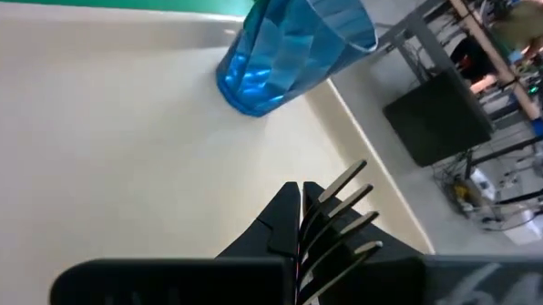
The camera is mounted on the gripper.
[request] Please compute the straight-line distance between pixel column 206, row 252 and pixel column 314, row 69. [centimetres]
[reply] My estimate is 13.9 centimetres.
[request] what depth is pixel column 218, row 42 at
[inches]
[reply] About 10.6 inches from the camera.
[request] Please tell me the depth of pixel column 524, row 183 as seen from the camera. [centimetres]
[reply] Around 304.7 centimetres.
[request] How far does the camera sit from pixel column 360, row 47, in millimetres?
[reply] That's 205 millimetres.
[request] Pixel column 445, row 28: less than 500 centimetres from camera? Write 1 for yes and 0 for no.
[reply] 1
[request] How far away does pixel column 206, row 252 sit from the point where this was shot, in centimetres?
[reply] Approximately 18.2 centimetres.
